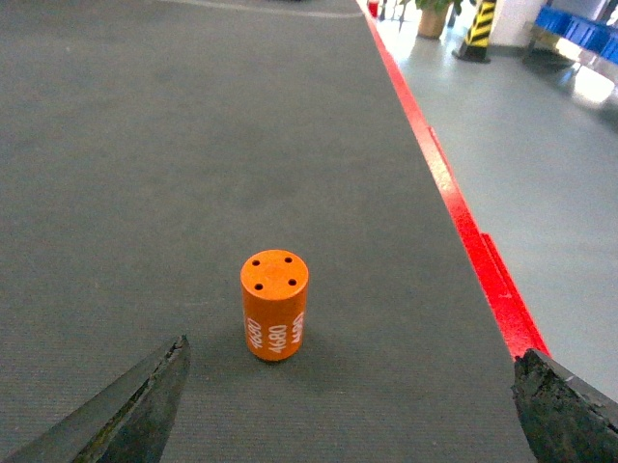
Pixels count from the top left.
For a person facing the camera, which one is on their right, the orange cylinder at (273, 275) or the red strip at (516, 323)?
the orange cylinder
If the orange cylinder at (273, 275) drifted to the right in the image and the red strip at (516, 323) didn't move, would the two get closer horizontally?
yes
